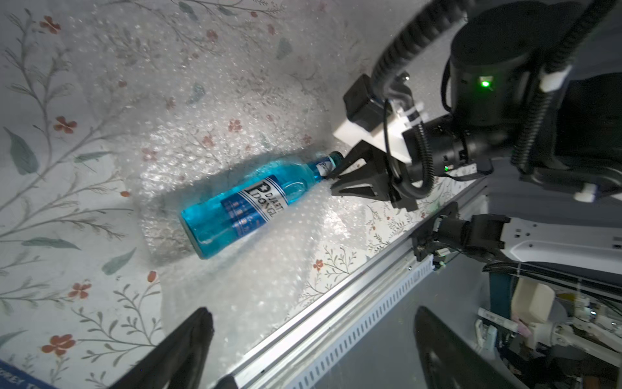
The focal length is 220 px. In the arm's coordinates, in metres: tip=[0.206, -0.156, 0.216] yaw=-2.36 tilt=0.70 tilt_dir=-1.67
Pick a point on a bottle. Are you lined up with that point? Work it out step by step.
Bottle: pixel (219, 220)
Going straight down, the gripper lands at: (231, 242)
Error right in the picture ≈ -0.011 m
Error up in the picture ≈ 0.021 m
Picture right, in the arm's axes = (cos(yaw), sin(yaw)) = (cos(-2.36), sin(-2.36)) = (-0.710, -0.704)
Picture up, in the arm's axes = (-sin(yaw), cos(yaw)) = (0.704, -0.710)
Move = error right · picture right + error up · picture up = -0.011 · (-0.710, -0.704) + 0.021 · (0.704, -0.710) = (0.023, -0.007) m
Goal = tip + move = (0.206, -0.156) + (0.023, -0.007) = (0.229, -0.163) m
Length of the move = √(0.023² + (-0.007)²) = 0.024 m
Lined up (within 0.02 m)? 0.024 ≥ 0.02, so no
